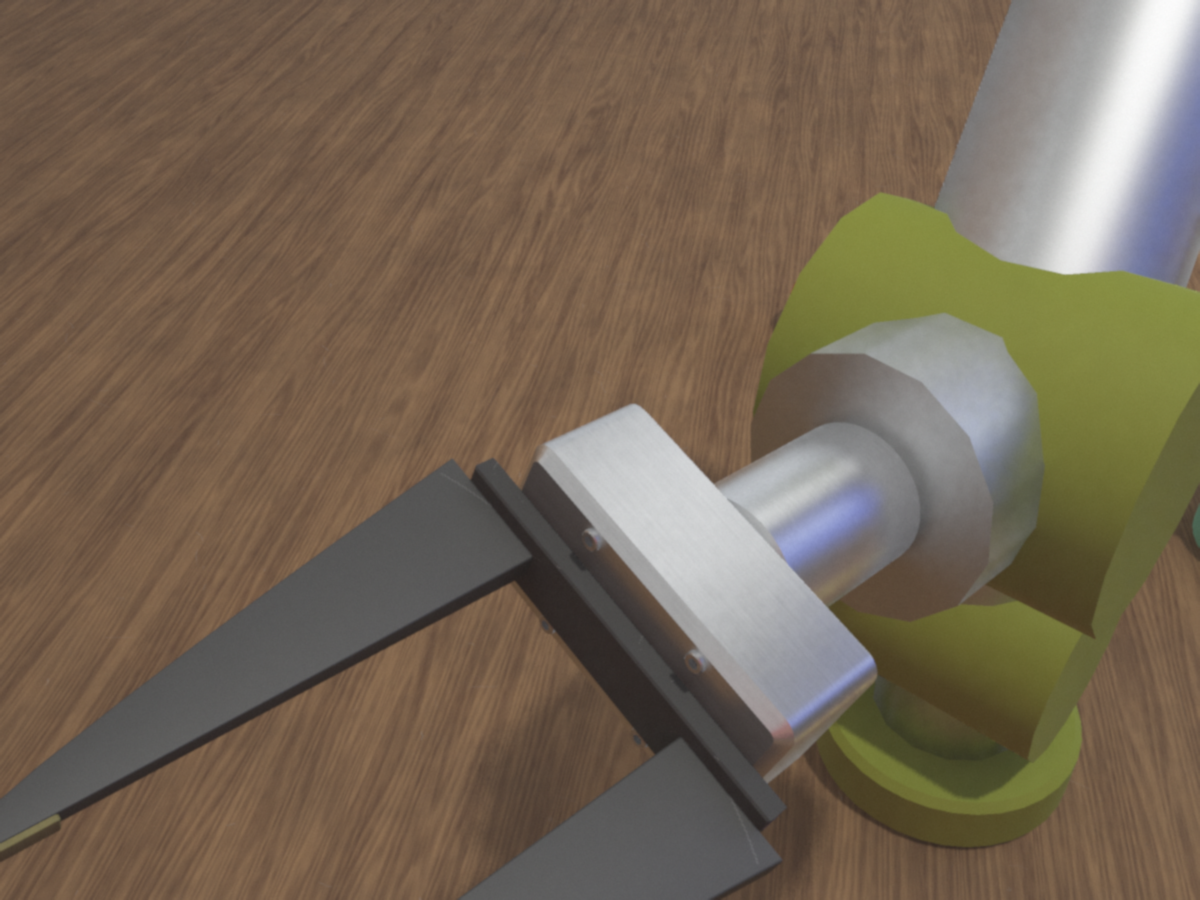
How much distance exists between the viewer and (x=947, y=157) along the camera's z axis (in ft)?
3.869

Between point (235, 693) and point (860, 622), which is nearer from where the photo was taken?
point (235, 693)

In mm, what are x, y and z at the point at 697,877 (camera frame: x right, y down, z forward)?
(19, 81, 219)

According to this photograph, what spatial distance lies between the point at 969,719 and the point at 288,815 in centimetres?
33.9

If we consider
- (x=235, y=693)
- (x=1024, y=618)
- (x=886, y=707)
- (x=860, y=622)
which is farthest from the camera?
(x=886, y=707)

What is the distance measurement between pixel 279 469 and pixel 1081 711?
1.753 feet

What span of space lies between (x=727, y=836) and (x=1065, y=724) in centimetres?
41.6

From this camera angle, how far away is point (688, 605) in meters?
0.235

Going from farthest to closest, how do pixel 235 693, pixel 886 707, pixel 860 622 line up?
pixel 886 707 → pixel 860 622 → pixel 235 693

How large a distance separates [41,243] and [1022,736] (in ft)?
3.151

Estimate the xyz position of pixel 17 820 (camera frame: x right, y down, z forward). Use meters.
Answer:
(-0.096, 0.061, 0.190)

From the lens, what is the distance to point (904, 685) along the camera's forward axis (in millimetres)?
542

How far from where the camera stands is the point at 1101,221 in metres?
0.314

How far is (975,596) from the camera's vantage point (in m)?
0.503

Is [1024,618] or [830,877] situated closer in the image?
[1024,618]

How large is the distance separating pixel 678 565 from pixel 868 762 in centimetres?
36.7

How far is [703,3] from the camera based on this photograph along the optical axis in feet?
5.163

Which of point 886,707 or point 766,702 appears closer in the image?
point 766,702

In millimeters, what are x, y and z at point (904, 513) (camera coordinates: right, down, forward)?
(76, 16, 286)

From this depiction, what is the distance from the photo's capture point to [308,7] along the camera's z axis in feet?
5.228

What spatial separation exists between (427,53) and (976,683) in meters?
1.176

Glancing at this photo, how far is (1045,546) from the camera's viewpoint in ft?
0.982

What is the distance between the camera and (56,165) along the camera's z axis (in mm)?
1207
